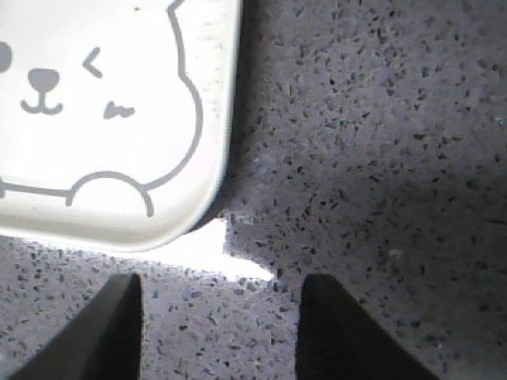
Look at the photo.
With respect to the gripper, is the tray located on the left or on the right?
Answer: Left.
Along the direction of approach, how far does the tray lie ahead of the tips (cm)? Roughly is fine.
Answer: Roughly 11 cm.
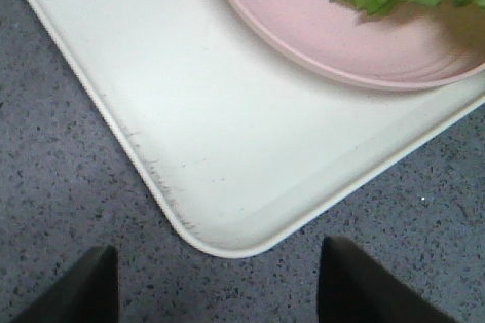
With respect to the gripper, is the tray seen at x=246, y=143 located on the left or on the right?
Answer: Right.
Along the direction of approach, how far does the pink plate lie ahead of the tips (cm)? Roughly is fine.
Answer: Roughly 20 cm.
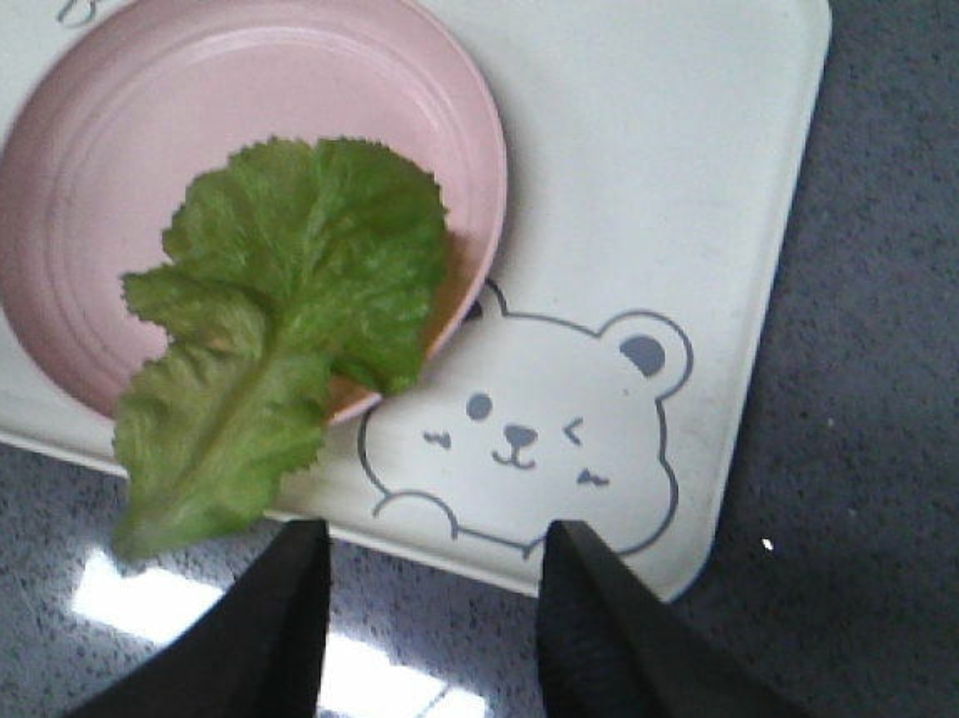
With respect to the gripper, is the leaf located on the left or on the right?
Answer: Left.
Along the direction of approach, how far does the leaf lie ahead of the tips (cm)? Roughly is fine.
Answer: Roughly 18 cm.
